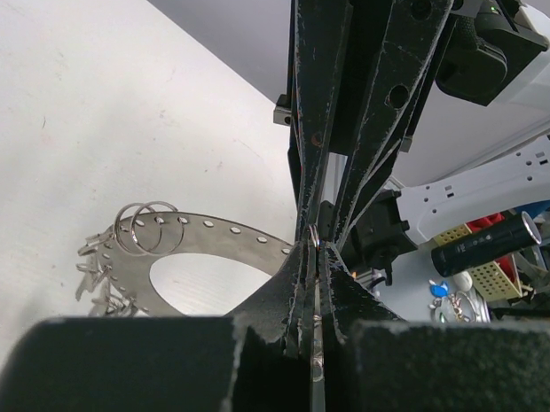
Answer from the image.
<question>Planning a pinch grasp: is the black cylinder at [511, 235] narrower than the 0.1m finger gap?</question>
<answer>yes</answer>
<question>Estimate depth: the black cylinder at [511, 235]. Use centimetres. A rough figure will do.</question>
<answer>74cm from the camera.</answer>
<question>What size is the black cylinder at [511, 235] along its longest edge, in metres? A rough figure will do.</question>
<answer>About 0.21m.</answer>
